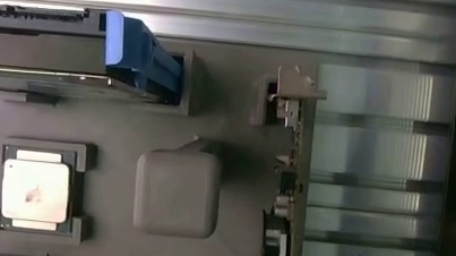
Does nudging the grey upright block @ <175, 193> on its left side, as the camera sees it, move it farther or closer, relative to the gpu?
Closer.
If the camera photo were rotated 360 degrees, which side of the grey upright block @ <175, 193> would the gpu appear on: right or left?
Right.
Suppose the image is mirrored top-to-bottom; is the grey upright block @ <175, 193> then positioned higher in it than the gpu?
No.
